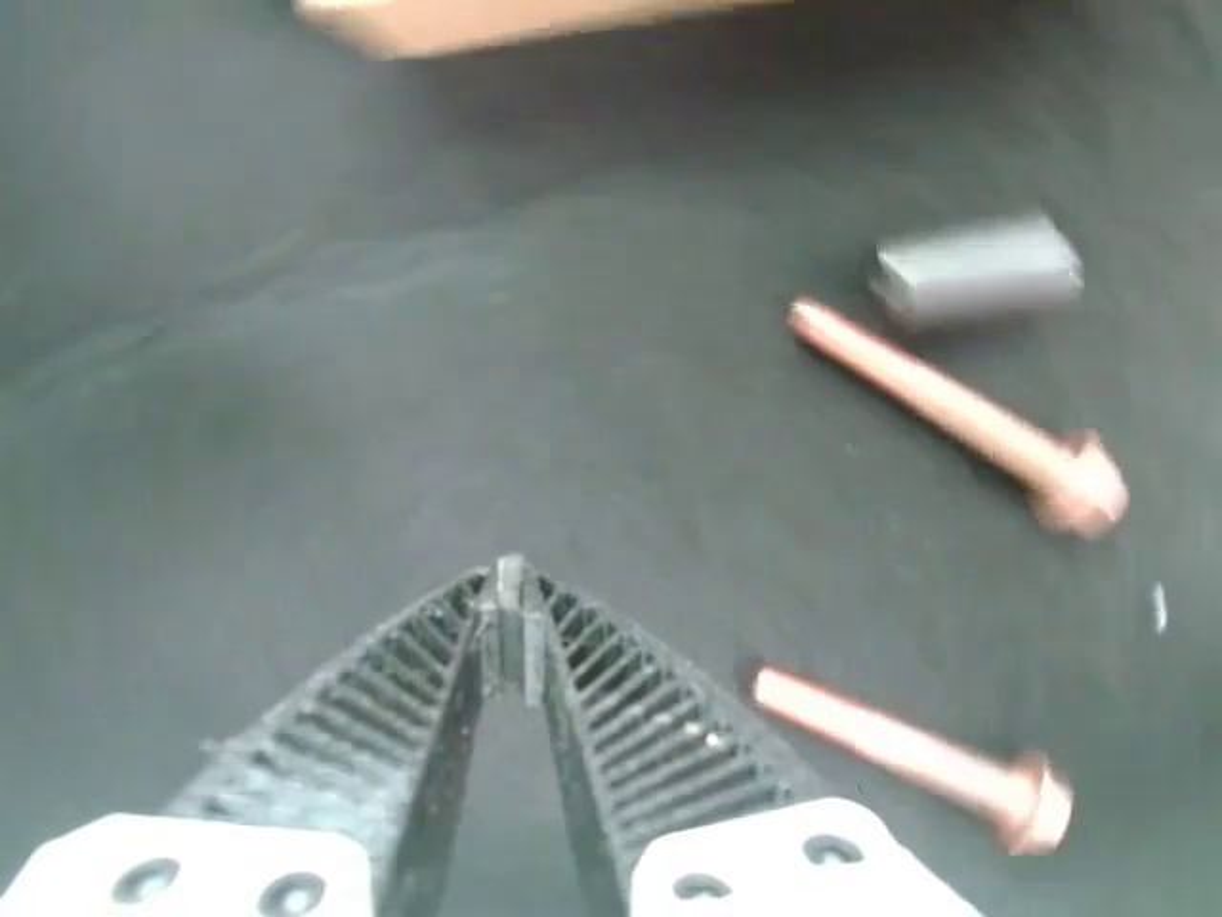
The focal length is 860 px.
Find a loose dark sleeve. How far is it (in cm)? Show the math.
Location: (976, 268)
Opposite edges: (967, 225), (984, 319)
Apparent size = √((984 - 967)² + (319 - 225)²) = 96 px
True size ≈ 2.1 cm
Depth = focal length × true size / apparent size = 860 × 2.1 / 96 = 18.8 cm
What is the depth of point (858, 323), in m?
0.20
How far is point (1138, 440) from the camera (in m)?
0.19
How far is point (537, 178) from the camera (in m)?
0.20
